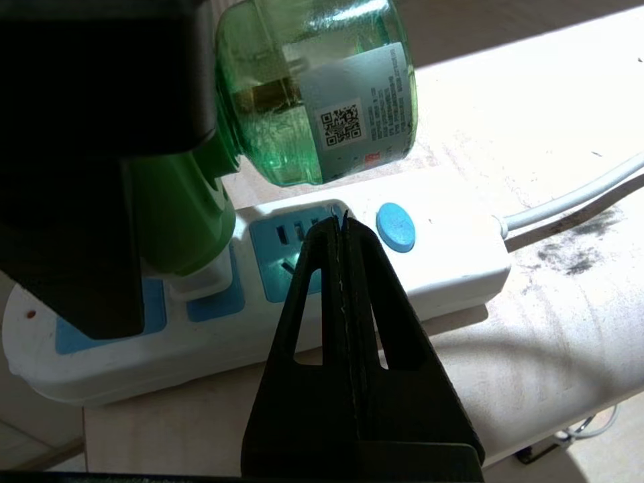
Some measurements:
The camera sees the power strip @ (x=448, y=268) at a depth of 174mm.
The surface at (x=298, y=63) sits 110mm from the camera.
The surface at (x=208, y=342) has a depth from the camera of 165mm.
